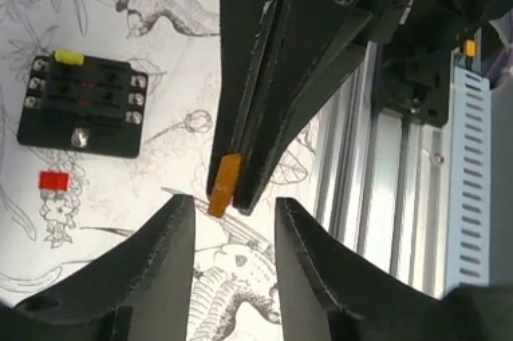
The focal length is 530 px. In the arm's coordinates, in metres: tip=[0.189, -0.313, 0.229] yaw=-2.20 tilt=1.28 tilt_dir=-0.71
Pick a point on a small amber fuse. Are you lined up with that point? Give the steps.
Small amber fuse: at (231, 162)
Going straight down, the gripper lands at: (149, 294)
Error right in the picture ≈ 0.004 m
Error up in the picture ≈ 0.014 m
Picture right, in the arm's axes = (cos(yaw), sin(yaw)) = (cos(-2.20), sin(-2.20)) = (-0.589, -0.808)
Picture up, in the arm's axes = (-sin(yaw), cos(yaw)) = (0.808, -0.589)
Move = error right · picture right + error up · picture up = 0.004 · (-0.589, -0.808) + 0.014 · (0.808, -0.589) = (0.009, -0.011) m
New position = tip + move = (0.189, -0.313) + (0.009, -0.011) = (0.198, -0.324) m
Length of the move = √(0.009² + (-0.011)²) = 0.014 m
Lined up (within 0.02 m)? 0.014 < 0.02, so yes
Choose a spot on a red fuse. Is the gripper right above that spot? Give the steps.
Red fuse: at (52, 181)
Going straight down, the gripper lands at: (149, 294)
Error right in the picture ≈ -0.071 m
Error up in the picture ≈ 0.074 m
Picture right, in the arm's axes = (cos(yaw), sin(yaw)) = (cos(-2.20), sin(-2.20)) = (-0.589, -0.808)
Picture up, in the arm's axes = (-sin(yaw), cos(yaw)) = (0.808, -0.589)
Move = error right · picture right + error up · picture up = -0.071 · (-0.589, -0.808) + 0.074 · (0.808, -0.589) = (0.102, 0.014) m
New position = tip + move = (0.189, -0.313) + (0.102, 0.014) = (0.291, -0.299) m
Length of the move = √(0.102² + 0.014²) = 0.103 m
Lined up (within 0.02 m)? 0.103 ≥ 0.02, so no
